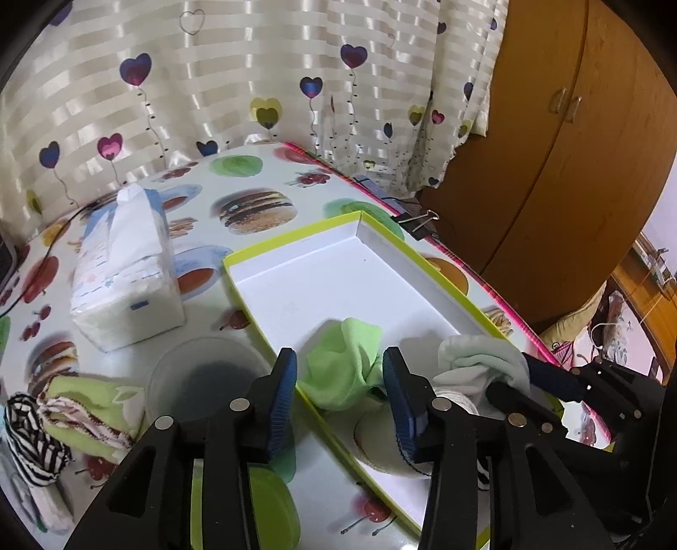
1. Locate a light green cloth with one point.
(342, 363)
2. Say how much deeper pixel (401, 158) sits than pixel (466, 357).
Looks like 60.0 cm.
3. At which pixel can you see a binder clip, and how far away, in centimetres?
(418, 222), 32.8 cm
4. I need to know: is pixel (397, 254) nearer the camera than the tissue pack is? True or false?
False.
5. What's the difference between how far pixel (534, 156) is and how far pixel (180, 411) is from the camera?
It's 47.0 cm deeper.
